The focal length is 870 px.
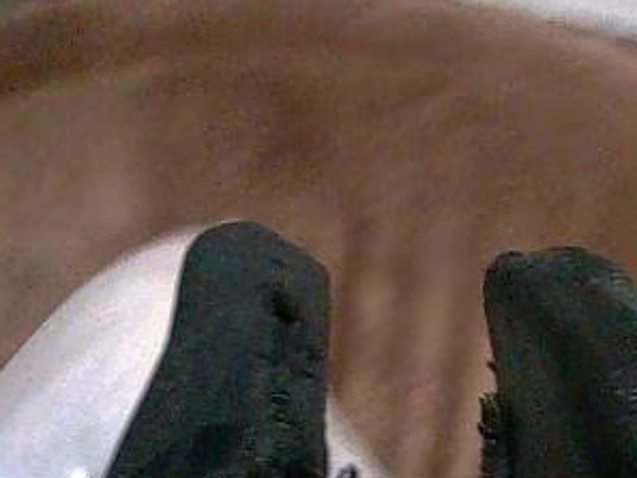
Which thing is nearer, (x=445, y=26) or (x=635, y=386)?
(x=635, y=386)

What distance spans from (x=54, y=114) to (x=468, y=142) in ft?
0.678

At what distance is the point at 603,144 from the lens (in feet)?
1.490

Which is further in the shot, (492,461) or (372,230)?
(372,230)

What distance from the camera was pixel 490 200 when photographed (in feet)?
1.476

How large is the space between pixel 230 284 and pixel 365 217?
1.211 ft

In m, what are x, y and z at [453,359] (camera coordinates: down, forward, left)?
(0.064, 0.463, -0.072)

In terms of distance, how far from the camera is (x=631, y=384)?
67 mm

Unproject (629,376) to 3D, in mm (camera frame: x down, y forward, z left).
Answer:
(11, 68, -24)

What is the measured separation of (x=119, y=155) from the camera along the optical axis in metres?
0.416

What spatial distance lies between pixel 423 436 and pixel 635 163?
0.607ft

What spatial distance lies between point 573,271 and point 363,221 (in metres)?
0.362

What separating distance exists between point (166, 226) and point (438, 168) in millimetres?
142

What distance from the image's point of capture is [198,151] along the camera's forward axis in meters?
0.428

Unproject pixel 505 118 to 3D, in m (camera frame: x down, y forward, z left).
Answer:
(-0.063, 0.452, -0.099)

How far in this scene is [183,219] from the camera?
1.406 ft

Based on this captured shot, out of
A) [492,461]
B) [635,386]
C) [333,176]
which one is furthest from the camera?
[333,176]

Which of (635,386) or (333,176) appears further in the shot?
(333,176)

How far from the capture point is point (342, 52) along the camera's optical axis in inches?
17.61

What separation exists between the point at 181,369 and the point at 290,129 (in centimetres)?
37.3

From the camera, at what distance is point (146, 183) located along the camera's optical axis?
1.383ft

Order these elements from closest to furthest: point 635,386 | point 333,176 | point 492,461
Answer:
1. point 635,386
2. point 492,461
3. point 333,176

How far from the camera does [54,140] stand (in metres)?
0.404
